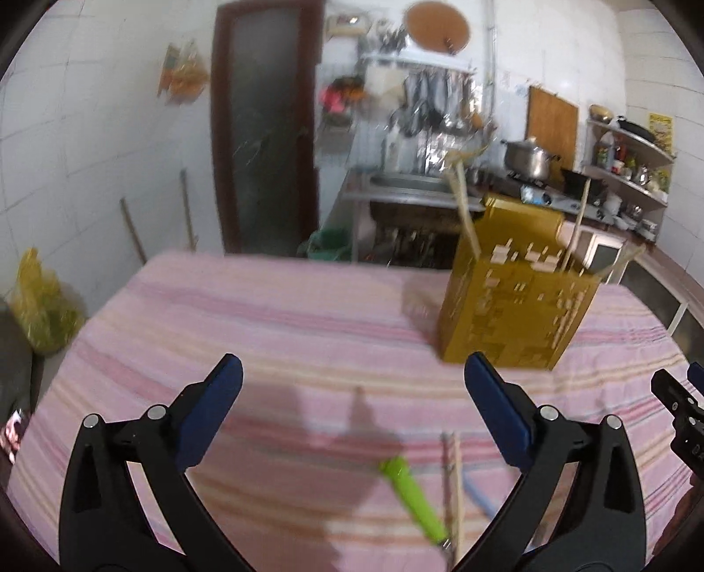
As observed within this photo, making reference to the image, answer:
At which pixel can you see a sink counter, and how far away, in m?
[408, 189], 0.999 m

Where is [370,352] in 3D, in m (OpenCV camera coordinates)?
(0.019, 0.076, 0.282)

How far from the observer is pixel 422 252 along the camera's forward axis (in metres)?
1.324

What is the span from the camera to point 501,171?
3.883 ft

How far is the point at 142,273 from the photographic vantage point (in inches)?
14.59

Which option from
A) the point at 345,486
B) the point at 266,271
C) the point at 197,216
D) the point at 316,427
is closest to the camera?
the point at 345,486

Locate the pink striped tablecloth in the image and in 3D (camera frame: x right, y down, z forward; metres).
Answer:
(264, 326), at (-0.103, 0.054, 0.304)

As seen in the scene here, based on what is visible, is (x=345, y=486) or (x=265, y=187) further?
(x=265, y=187)

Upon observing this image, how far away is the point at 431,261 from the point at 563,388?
118.9 centimetres

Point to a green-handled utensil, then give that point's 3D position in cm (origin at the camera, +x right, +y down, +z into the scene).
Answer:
[408, 497], at (4.1, 15.7, 14.7)

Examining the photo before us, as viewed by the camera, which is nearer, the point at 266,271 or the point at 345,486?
the point at 345,486

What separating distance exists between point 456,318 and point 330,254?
1081 millimetres

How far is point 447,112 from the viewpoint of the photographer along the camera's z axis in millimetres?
1142

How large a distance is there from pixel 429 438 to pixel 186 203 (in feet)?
6.038

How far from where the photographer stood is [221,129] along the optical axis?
1290 mm

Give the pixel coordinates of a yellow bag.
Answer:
(39, 304)

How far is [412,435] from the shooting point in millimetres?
199

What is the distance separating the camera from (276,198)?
1526 mm

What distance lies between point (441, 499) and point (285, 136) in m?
1.590

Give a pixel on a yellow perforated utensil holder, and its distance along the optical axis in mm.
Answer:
(514, 304), 222 mm

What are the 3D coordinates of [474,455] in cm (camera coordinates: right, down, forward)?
(10.3, 14.7, 17.6)

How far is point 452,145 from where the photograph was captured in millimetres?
1261
